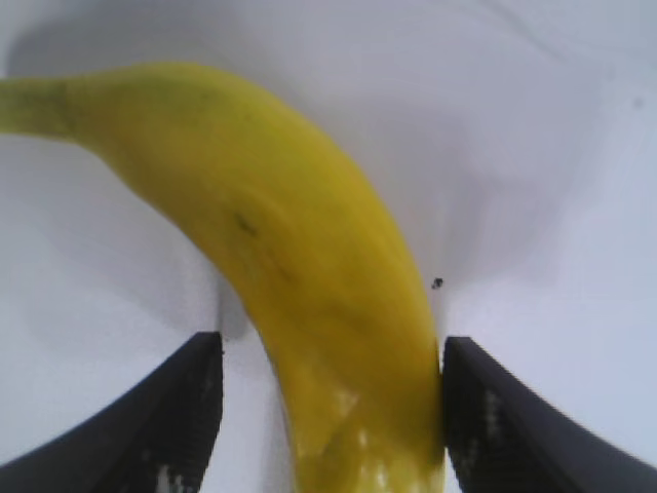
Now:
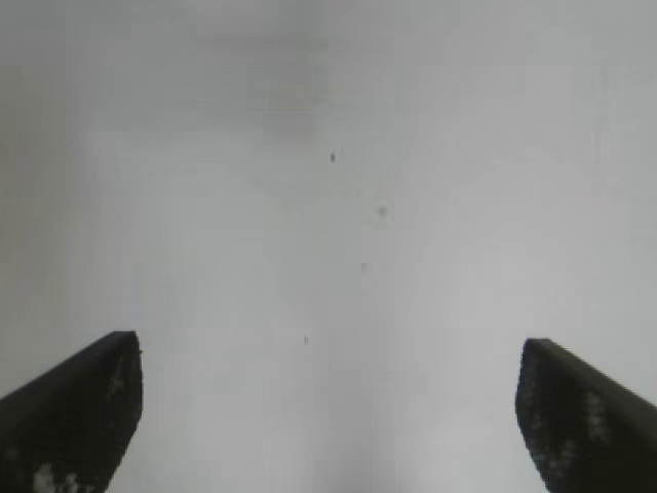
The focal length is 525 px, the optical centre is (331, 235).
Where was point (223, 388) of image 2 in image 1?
out of view
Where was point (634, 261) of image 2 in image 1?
out of view
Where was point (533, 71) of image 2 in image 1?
out of view
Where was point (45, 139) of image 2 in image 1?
out of view
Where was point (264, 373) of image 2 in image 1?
out of view
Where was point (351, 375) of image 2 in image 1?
out of view
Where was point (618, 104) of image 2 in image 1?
out of view
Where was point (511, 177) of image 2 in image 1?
out of view
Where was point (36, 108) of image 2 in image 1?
out of view
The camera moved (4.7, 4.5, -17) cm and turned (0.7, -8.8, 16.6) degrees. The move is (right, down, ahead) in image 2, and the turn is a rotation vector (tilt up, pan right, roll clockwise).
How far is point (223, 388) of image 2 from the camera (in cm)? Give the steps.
Match in image 1: out of view, so can't triangulate
Depth by eye: about 33.2 cm
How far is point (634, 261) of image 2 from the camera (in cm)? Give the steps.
Match in image 1: out of view, so can't triangulate
Depth by eye: about 30.5 cm
